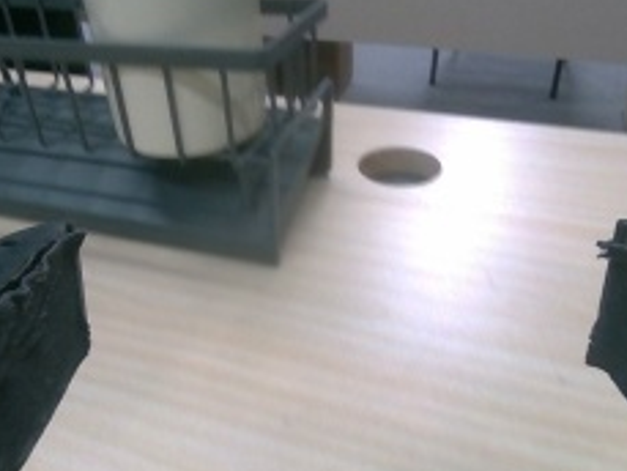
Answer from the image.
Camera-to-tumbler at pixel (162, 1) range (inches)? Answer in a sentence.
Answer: Looking through the camera, the tumbler at pixel (162, 1) is about 9.3 in away.
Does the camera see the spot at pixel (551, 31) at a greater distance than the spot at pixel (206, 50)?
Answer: yes
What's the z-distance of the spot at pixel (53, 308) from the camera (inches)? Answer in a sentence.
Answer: The spot at pixel (53, 308) sits 3.2 in from the camera.
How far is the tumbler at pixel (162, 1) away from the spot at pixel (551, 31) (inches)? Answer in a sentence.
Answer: The real-world distance between the tumbler at pixel (162, 1) and the spot at pixel (551, 31) is approximately 56.2 in.
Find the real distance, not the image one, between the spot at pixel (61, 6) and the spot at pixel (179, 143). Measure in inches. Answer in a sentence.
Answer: Measured point to point, the spot at pixel (61, 6) and the spot at pixel (179, 143) are 6.0 in apart.
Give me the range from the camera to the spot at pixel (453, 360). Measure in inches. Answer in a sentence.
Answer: Relative to the camera, the spot at pixel (453, 360) sits at a depth of 9.3 in.
